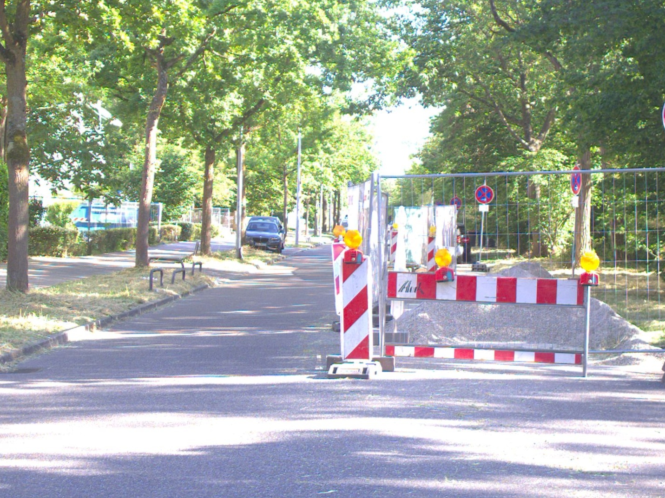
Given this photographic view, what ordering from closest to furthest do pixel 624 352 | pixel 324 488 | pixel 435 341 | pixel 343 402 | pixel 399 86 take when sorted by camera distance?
pixel 324 488 < pixel 343 402 < pixel 624 352 < pixel 435 341 < pixel 399 86

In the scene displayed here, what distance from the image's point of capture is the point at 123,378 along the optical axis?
52.6 feet

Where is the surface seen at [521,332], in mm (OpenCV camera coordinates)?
(2462, 1087, 20846)

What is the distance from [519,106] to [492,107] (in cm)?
753

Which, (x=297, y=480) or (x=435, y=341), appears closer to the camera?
(x=297, y=480)

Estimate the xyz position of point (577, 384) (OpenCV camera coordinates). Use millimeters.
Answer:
(2394, 1318, 15584)

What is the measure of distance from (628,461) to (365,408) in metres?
3.03

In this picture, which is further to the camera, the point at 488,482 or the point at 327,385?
the point at 327,385

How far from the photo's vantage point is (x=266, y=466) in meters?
9.94

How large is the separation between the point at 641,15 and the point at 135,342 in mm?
8636

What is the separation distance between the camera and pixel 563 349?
19741 mm

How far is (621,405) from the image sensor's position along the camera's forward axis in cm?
1367

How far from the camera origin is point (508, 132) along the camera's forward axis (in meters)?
68.0

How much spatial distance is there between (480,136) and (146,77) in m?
22.1

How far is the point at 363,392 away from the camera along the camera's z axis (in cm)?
1425

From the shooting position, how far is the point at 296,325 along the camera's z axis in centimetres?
2382

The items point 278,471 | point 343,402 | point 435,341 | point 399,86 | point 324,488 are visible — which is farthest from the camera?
point 399,86

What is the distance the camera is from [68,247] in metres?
52.0

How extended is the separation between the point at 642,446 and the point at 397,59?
131 feet

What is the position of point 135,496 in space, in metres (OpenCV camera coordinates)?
(-1.10, 1.37, 8.88)

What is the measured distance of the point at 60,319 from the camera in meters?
22.7

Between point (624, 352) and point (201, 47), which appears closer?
point (624, 352)

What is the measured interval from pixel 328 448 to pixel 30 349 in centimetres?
853
